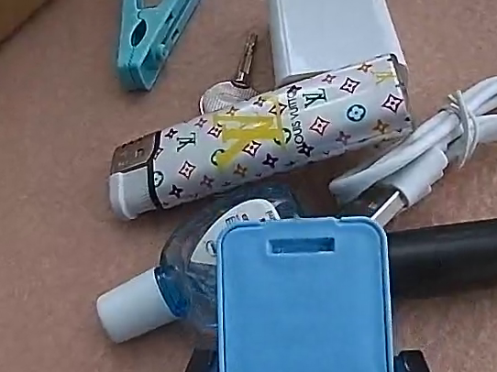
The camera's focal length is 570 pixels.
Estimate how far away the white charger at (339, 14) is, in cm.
15.9
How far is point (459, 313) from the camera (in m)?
0.135
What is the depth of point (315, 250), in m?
0.114
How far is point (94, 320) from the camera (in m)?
0.140
